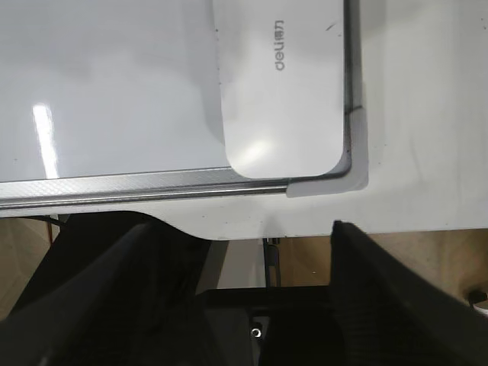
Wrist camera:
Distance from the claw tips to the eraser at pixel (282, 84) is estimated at 9.2 cm.
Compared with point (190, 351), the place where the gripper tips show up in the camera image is higher.
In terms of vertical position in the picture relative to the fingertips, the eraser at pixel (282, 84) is further up.
